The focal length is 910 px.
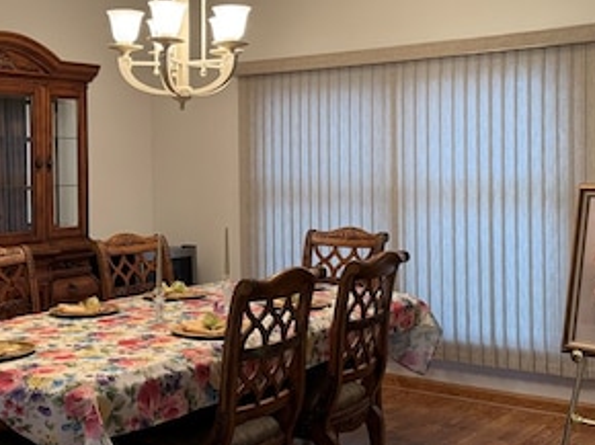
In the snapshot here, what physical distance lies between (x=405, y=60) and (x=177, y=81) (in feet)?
6.57

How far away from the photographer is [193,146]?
20.6ft

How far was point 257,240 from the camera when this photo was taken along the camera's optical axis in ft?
19.6

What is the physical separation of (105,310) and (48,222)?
5.34 ft

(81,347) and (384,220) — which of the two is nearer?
(81,347)

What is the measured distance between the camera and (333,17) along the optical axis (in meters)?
5.56

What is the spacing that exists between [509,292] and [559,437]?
0.84 m

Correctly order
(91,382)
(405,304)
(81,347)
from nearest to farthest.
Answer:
(91,382)
(81,347)
(405,304)

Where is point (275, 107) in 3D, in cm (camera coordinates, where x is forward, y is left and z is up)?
(584, 14, 74)

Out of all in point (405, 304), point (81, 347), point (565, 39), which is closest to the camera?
point (81, 347)

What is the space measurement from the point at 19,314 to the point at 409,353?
1698 mm

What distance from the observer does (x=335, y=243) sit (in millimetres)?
4609

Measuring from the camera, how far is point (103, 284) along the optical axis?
13.8 ft

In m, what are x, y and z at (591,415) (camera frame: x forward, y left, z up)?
(4.84, -1.48, -0.97)

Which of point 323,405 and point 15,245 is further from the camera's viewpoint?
point 15,245

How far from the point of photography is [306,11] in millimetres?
5658

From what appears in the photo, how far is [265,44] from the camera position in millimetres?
5834

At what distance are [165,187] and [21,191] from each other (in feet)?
5.18

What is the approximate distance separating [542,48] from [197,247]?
8.73 feet

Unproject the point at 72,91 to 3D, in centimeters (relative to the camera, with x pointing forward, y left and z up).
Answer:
(523, 132, 77)

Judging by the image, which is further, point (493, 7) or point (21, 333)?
point (493, 7)

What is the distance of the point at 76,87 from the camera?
5257 millimetres

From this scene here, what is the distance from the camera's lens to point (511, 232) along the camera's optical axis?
5.03m
